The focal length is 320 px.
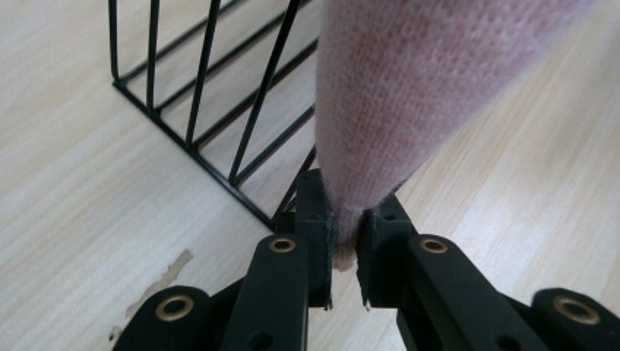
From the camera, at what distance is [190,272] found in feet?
0.515

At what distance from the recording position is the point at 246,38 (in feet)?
0.691

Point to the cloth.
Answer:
(408,110)

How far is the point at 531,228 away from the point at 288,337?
0.190m

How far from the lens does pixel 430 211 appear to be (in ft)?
0.595

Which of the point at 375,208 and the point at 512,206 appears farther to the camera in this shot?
the point at 512,206

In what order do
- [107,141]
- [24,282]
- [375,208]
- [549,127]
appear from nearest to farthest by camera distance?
[375,208] < [24,282] < [107,141] < [549,127]

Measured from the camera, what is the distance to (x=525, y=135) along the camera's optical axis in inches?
8.10

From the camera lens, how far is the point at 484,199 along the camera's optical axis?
0.187 meters

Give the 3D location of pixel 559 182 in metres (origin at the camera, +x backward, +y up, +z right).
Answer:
(-0.196, -0.004, 0.155)

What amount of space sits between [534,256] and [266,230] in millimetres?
151

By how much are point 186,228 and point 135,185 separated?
3.8cm

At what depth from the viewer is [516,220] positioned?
0.605 ft

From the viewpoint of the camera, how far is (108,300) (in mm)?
149

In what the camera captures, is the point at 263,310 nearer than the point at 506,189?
Yes

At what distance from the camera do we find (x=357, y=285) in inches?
6.42

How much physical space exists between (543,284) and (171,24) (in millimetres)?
275

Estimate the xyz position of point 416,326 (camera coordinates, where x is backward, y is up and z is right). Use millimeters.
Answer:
(-67, -32, 22)
